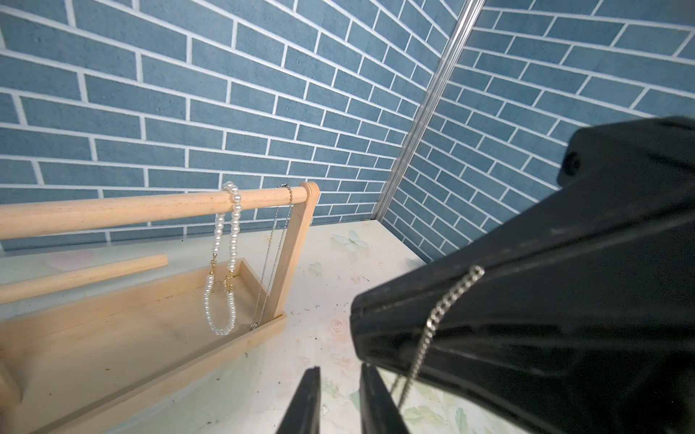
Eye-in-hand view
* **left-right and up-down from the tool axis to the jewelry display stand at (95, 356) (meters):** 0.298 left and 0.170 down
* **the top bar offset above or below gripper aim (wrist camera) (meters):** 0.037 up
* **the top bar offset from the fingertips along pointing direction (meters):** 0.059
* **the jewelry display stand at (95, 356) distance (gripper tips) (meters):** 0.370
